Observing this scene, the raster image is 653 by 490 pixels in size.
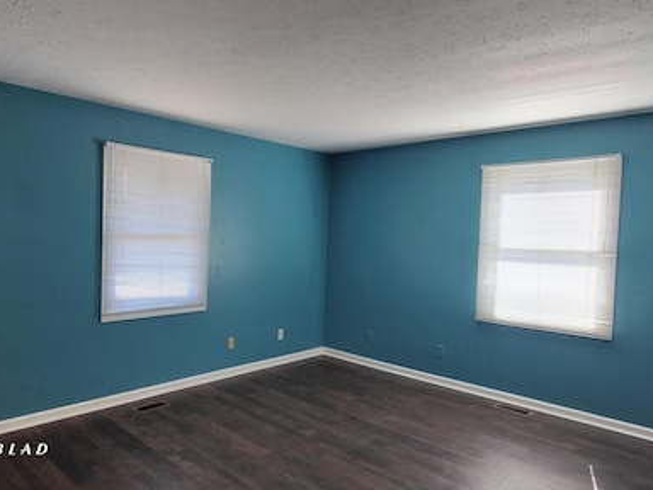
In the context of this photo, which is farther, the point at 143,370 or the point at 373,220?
the point at 373,220

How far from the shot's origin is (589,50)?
2.34m

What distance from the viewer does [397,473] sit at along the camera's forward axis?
2.68m

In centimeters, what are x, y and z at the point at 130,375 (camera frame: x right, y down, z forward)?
(-154, 102, 341)

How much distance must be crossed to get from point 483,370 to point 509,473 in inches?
56.4

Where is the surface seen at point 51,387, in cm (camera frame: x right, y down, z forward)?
(-190, 99, 295)

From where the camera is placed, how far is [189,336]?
12.6 ft

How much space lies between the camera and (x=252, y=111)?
3372 millimetres

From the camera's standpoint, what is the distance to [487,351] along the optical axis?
13.7ft

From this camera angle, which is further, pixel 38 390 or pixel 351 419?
pixel 351 419

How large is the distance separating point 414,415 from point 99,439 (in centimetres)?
224

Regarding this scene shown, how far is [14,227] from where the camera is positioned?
2728 mm

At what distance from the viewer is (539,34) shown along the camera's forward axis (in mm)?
2156

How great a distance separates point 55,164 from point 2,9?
1364mm

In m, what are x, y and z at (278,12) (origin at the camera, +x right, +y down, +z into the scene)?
(-0.21, -0.94, 1.85)

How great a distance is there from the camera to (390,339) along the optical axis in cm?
474

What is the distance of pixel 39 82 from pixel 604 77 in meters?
3.29

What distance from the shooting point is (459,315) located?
4327 millimetres

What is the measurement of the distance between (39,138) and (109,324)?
1.41 m

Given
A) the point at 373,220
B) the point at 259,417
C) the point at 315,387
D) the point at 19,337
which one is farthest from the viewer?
the point at 373,220

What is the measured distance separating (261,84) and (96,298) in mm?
1934

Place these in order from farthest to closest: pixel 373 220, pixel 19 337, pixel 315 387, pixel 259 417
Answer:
1. pixel 373 220
2. pixel 315 387
3. pixel 259 417
4. pixel 19 337

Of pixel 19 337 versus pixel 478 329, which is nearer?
pixel 19 337
